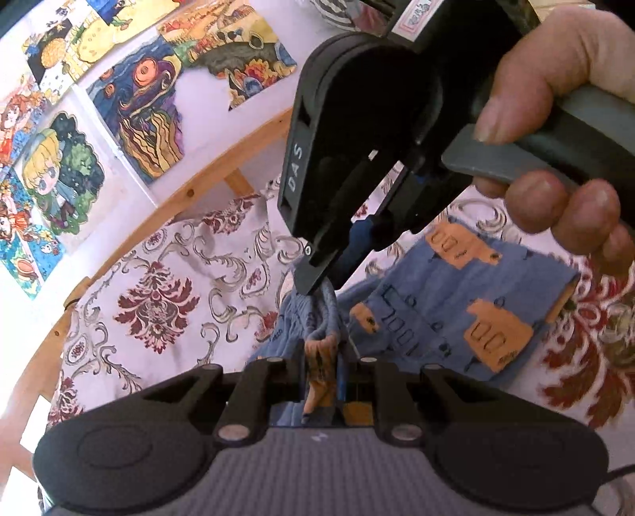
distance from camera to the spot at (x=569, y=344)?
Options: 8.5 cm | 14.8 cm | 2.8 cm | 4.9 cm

14.8 cm

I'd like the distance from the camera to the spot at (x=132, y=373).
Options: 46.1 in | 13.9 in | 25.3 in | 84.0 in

13.9 in

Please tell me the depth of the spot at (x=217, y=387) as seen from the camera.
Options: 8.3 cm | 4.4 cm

8.3 cm

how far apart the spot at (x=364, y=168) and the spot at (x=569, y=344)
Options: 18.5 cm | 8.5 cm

18.5 cm

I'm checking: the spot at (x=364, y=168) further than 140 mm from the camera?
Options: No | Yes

No

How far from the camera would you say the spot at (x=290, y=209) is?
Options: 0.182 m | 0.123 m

0.123 m

